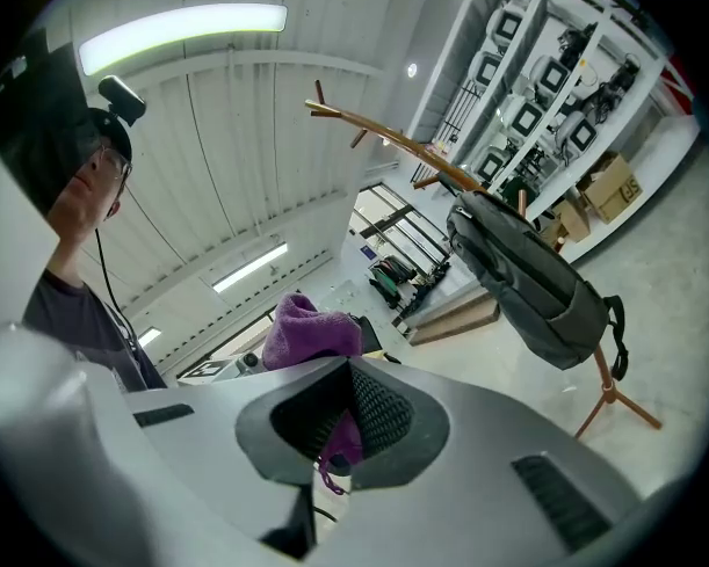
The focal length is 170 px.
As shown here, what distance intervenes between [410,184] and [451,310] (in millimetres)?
6343

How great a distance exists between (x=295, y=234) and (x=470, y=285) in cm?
312.0

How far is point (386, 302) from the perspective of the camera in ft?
14.341

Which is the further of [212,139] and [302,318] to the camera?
[212,139]

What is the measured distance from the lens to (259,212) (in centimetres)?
209.0

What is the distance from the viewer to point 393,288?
422.5 centimetres

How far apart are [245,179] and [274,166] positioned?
375mm

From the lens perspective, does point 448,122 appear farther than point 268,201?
Yes

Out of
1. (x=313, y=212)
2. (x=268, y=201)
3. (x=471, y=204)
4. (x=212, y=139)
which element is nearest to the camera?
(x=471, y=204)

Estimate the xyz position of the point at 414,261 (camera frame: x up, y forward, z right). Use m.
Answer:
(0.733, 5.712, 2.034)

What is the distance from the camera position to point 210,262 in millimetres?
1877

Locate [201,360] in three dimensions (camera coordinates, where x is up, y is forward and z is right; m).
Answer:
(-1.774, 3.030, -3.430)

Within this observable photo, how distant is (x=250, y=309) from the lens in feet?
11.828

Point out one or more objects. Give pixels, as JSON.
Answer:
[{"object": "backpack", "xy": [527, 273]}]

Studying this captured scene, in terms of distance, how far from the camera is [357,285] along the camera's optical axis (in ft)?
14.377

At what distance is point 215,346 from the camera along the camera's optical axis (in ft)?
10.523

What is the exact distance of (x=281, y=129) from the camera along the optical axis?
137.4cm

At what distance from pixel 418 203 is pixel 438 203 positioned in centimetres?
81.9
